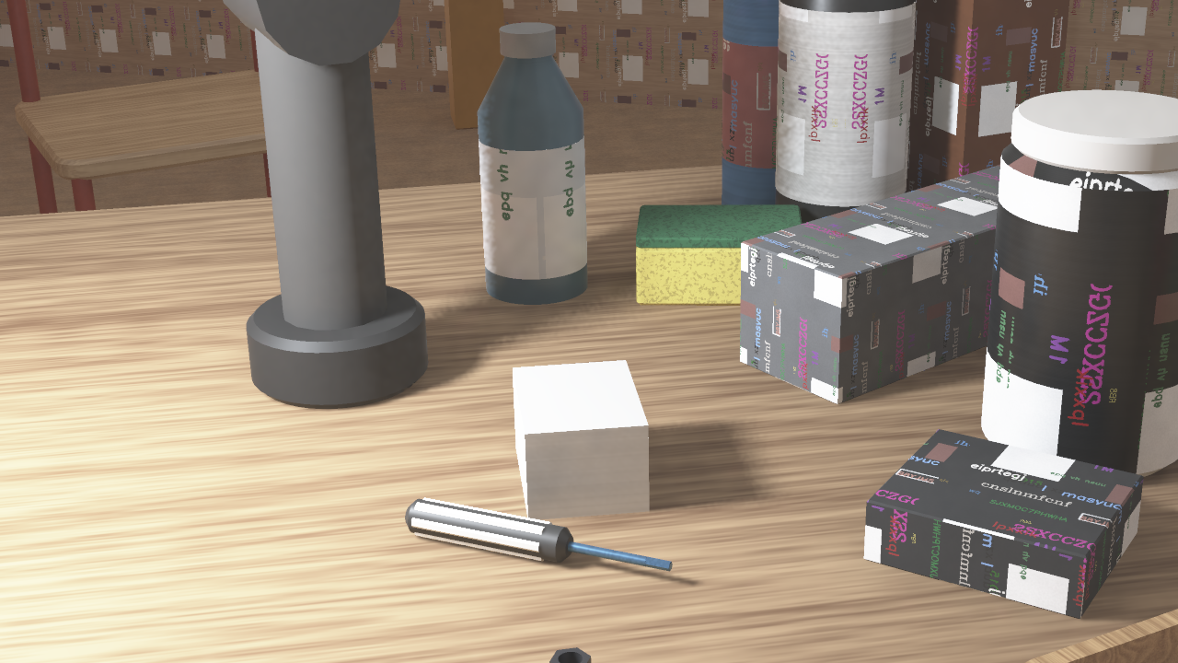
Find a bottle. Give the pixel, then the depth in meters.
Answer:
[532,174], 0.884 meters

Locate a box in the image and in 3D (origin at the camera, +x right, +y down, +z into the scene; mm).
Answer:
[1005, 521], at (157, 72, 621)

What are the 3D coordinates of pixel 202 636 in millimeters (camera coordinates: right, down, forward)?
(-143, 113, 609)

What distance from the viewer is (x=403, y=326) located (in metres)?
0.797

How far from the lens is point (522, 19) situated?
4349mm

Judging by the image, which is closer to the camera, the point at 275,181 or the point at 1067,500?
the point at 1067,500

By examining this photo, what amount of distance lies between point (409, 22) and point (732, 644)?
4008 mm

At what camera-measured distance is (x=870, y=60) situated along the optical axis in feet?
2.960

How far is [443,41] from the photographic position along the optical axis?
14.578 ft

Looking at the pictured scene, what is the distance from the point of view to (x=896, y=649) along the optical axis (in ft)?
1.938

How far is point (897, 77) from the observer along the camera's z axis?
3.001 ft

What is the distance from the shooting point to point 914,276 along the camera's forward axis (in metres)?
0.790

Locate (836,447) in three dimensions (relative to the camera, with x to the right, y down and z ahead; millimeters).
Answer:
(111, 52, 741)

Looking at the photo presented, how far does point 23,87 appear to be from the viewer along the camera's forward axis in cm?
260.9

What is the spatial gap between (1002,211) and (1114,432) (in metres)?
0.103

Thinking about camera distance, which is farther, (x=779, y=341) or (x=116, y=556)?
(x=779, y=341)

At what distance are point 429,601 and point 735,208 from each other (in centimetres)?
38.1

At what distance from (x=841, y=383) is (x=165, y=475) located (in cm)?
31.4

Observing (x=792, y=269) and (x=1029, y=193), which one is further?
(x=792, y=269)
